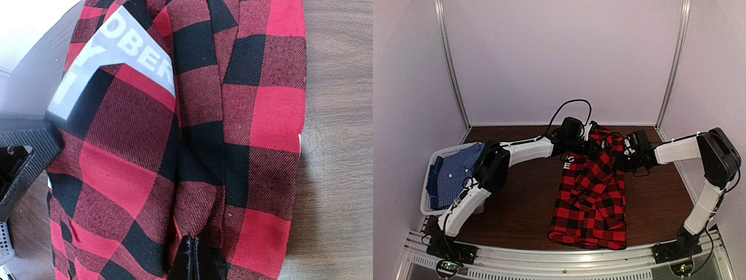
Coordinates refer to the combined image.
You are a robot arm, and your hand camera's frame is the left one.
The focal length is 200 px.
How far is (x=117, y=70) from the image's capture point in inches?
3.66

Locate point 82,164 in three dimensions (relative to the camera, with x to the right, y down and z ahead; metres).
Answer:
(-0.054, 0.013, 0.089)

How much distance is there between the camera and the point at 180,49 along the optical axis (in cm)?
13.5

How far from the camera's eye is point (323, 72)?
104 mm

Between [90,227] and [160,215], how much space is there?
0.053m

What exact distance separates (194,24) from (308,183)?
0.134 meters

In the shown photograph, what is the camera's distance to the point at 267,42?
112mm

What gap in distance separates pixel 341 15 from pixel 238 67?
98 mm

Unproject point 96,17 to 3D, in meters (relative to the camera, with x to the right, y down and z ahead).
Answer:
(-0.115, -0.150, 0.195)

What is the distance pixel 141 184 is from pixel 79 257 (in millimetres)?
115

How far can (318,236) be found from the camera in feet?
0.304

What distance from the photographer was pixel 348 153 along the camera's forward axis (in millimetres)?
92

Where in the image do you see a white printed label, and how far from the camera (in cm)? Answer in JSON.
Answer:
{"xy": [125, 49], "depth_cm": 9.6}

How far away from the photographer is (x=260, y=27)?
0.115m

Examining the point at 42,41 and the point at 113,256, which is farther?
the point at 42,41

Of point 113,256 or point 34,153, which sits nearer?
point 34,153

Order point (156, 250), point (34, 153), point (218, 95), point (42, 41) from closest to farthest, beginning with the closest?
point (34, 153) < point (156, 250) < point (218, 95) < point (42, 41)

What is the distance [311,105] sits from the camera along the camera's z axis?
0.347 feet
